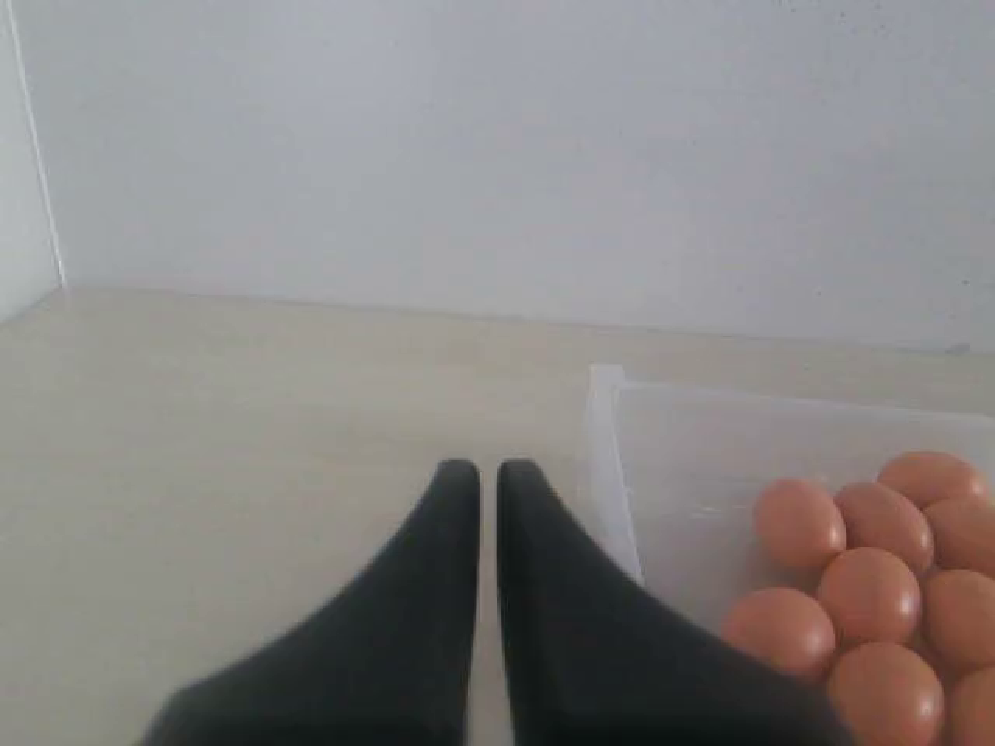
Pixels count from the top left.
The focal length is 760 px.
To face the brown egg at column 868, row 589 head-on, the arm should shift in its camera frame down.
